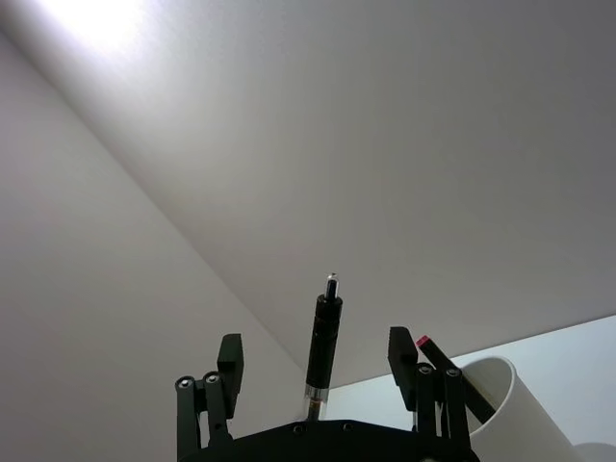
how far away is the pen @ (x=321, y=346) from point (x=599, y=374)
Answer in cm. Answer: 35.0
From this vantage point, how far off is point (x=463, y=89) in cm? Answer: 37.9
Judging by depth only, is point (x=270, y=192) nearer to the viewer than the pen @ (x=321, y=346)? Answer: no
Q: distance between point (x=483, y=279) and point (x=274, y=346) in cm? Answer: 56.8
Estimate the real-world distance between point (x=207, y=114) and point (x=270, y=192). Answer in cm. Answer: 16.8
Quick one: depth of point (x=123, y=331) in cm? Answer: 74.9
